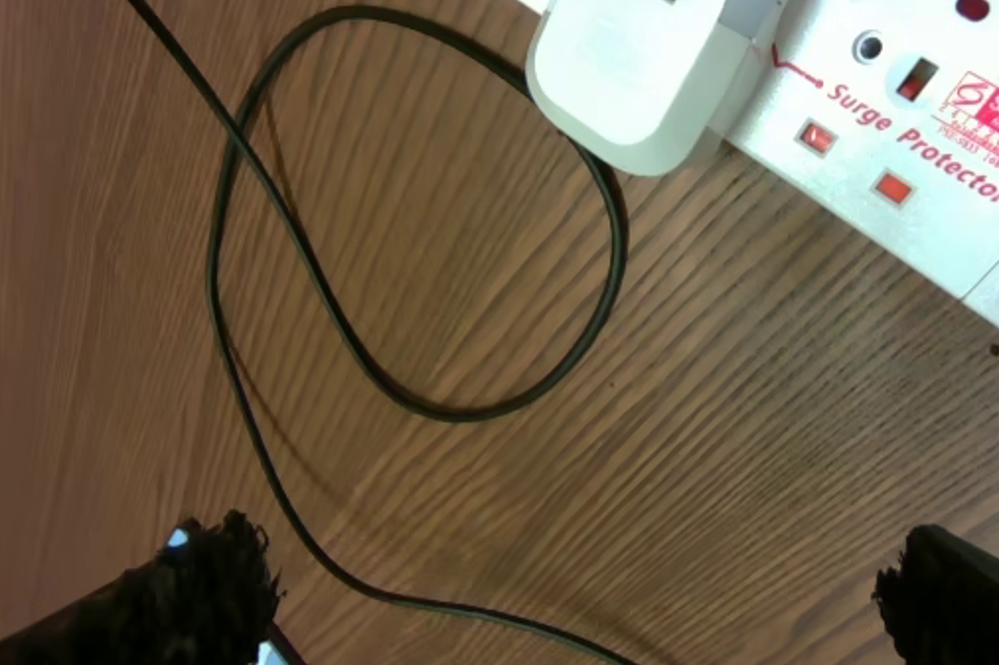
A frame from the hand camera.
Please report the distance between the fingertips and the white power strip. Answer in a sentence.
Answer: The distance from the fingertips to the white power strip is 126 mm.
